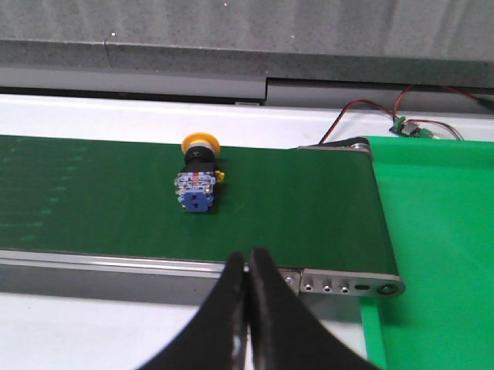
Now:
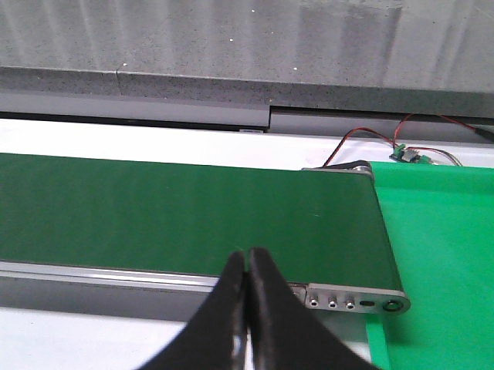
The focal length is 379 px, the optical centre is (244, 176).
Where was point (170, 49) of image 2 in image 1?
[160, 16]
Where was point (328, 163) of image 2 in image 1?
[325, 139]
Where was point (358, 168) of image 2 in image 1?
[356, 145]
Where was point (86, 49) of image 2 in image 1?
[71, 18]
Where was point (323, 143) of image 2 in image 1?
[322, 117]
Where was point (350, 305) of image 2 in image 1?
[344, 289]
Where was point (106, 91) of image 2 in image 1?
[94, 63]
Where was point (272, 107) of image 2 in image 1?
[268, 79]
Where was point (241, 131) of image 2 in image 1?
[236, 104]
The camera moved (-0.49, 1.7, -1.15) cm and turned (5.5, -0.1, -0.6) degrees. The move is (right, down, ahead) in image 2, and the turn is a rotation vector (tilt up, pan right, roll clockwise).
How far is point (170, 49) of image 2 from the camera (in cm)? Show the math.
Same point in image 1: (160, 16)
Lens distortion: small
Corrected for the turn = (160, 16) rotated by (-5.5, 0.1, 0.6) degrees = (165, 57)
Parallax in y = 57 − 49 = 8 px, too small to triangulate
Depth by eye ≈ 62.9 cm
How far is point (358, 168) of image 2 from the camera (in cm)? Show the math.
Same point in image 1: (356, 145)
Lens distortion: small
Corrected for the turn = (356, 145) rotated by (-5.5, 0.1, 0.6) degrees = (357, 183)
Parallax in y = 183 − 168 = 15 px
Pixels from centre = 183 − 176 = 7 px
Depth = (focal length × move down − pixels from centre × move ahead) ÷ parallax = (379 × 1.7 − 7 × (-1.15)) ÷ 15 = (644.3 − (-8.05)) ÷ 15 = 652.35 ÷ 15 = 43.5 cm
